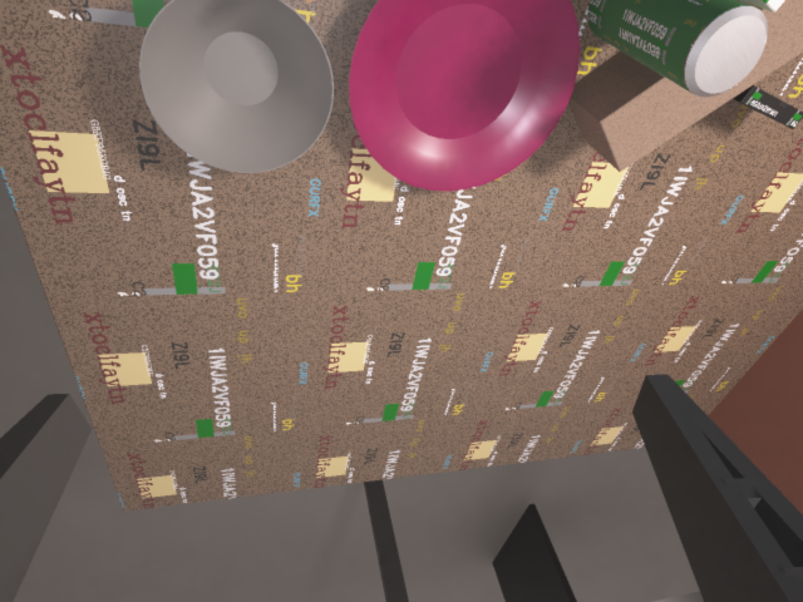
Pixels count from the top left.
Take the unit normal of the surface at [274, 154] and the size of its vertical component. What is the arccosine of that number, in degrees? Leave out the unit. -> 49
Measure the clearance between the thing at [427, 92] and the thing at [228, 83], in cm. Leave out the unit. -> 2.1
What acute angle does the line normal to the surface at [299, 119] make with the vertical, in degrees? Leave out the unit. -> 46
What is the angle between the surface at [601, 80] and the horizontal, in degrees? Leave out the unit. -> 90
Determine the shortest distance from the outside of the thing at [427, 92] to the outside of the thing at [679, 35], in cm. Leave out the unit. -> 1.7
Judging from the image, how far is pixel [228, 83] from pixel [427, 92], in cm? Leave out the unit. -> 15.4
